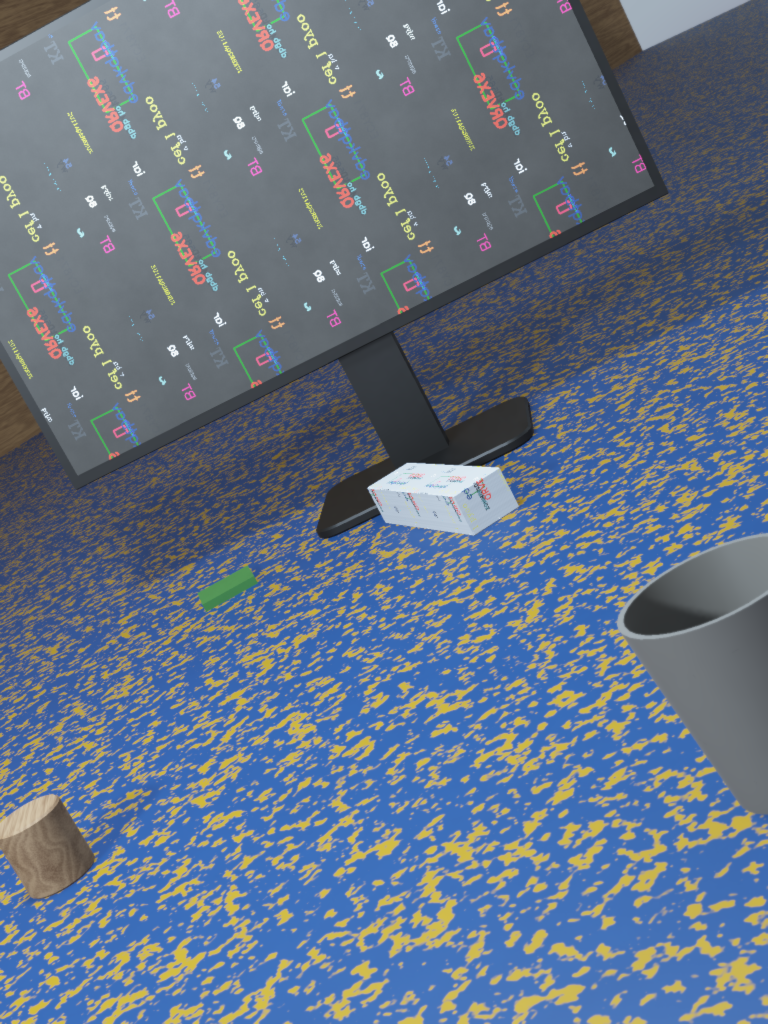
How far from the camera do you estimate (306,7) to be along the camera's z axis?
1.502 meters

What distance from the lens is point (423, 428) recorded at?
1611 millimetres

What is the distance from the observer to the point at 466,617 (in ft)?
3.799

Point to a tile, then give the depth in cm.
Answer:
[227,588], 153.6 cm

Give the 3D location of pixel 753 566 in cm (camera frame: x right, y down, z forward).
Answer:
(16.2, 2.4, 74.9)

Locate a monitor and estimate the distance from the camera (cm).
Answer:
(287, 207), 155.1 cm

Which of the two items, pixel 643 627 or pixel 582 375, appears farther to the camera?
pixel 582 375

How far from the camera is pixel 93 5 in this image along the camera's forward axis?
4.956 feet

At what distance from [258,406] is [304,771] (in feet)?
5.021

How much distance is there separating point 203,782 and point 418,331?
141.0 centimetres

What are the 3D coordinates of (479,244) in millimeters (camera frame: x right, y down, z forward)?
(87, -243, 1552)

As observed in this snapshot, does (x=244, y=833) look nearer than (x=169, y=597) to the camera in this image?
Yes

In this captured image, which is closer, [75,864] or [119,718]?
[75,864]

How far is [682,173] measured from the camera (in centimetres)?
260.9

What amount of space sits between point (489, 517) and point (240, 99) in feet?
1.539

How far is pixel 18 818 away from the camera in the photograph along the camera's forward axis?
106.4 centimetres

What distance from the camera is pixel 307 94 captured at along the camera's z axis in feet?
4.995

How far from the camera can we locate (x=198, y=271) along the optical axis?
5.153ft

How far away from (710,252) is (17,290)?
0.789 meters
